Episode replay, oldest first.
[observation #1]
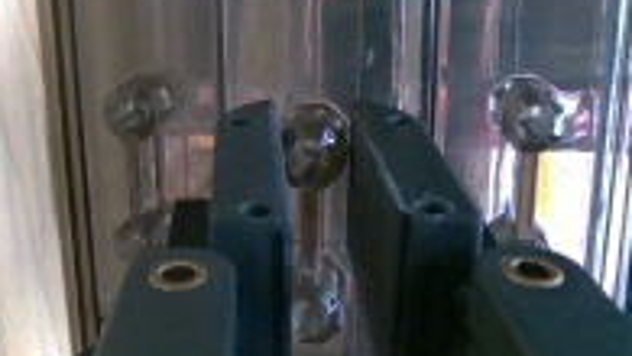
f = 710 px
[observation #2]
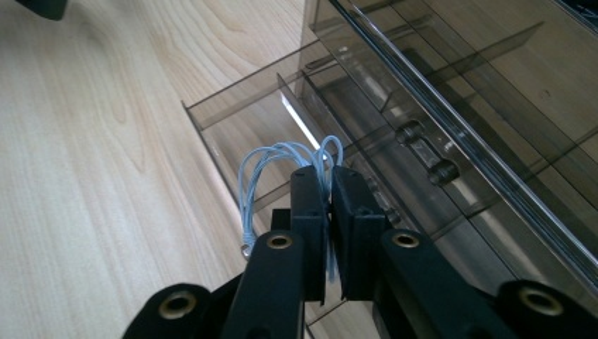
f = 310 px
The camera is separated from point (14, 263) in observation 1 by 12.1cm.
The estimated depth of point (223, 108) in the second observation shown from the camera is 25.6cm.
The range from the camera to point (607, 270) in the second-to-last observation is 11.6cm.
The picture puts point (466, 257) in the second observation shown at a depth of 16.5cm.
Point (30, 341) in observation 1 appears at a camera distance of 12.9cm.
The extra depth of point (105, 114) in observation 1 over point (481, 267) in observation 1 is 5.1cm.
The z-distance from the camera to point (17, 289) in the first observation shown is 12.3cm.
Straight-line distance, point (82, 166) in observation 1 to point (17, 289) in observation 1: 2.6cm.
